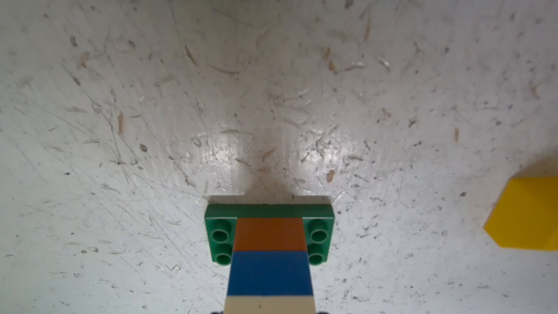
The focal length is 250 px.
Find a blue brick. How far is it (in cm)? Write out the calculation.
Location: (264, 272)
Edge pixels: (230, 273), (309, 273)
Apparent span = 309 - 230 = 79 px
Actual span ~ 3.0 cm
Distance = focal length * actual span / apparent span = 250 * 3.0 / 79 = 9.5 cm
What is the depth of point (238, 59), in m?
0.09
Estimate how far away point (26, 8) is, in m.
0.08
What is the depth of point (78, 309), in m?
0.18
